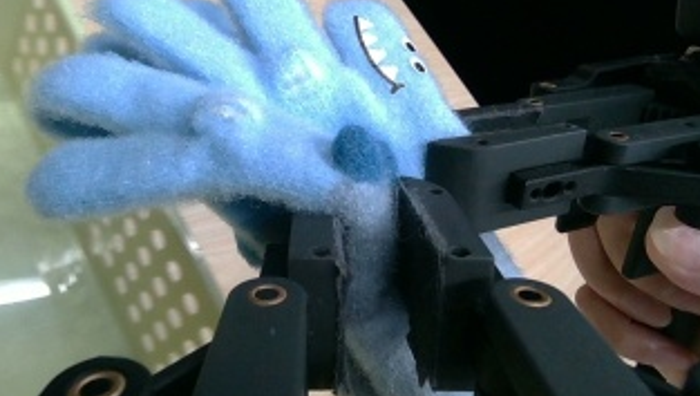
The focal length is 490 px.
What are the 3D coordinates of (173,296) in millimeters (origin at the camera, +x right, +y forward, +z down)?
(-74, 200, 41)

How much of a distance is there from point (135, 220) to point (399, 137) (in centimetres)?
14.3

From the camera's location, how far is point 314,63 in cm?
10.0

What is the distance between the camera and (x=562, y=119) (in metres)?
0.155

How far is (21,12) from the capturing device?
23.5 cm

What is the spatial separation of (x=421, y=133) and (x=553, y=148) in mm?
33

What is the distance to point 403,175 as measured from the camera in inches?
4.26

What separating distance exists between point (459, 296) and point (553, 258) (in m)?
0.519

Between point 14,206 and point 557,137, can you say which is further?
point 14,206

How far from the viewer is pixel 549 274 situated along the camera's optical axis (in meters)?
0.519

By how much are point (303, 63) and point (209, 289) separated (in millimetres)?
115

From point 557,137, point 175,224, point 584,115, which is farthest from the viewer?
point 175,224

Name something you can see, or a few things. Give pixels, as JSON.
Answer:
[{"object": "blue fabric", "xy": [222, 130]}]

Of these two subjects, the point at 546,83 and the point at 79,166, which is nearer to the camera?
the point at 79,166

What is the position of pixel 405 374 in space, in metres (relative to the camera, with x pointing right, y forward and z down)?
(0.010, 0.089, 0.032)

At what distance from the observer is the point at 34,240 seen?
9.14 inches

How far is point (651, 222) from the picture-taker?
14.0cm

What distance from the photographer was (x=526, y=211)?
0.124 metres
